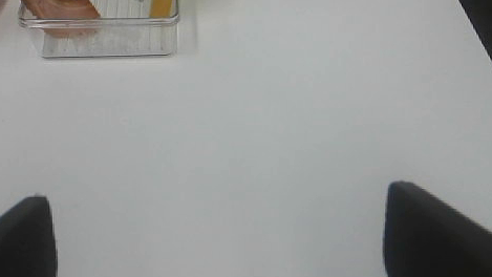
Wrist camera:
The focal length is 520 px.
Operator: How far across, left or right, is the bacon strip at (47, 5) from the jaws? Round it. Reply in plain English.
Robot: Probably 13 cm to the left.
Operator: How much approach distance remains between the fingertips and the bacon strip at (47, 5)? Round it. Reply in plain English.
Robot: The bacon strip at (47, 5): 34 cm.
